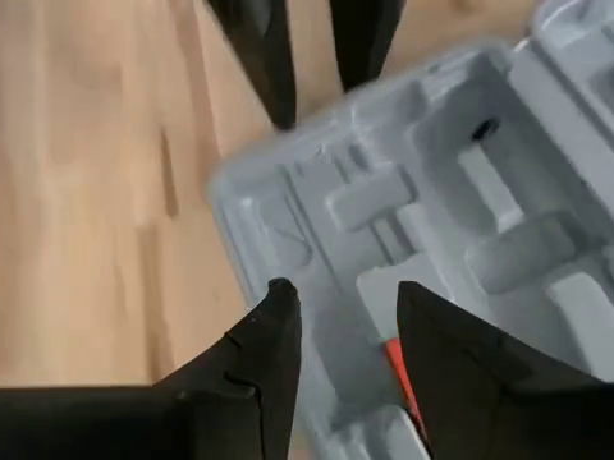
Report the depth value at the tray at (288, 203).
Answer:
That's 17 centimeters.
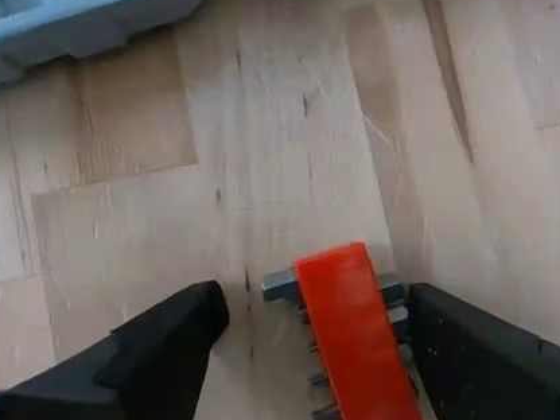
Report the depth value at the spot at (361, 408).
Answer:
That's 9 centimeters.
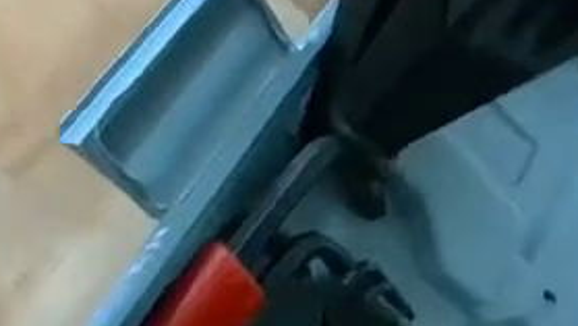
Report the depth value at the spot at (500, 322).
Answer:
That's 14 centimeters.
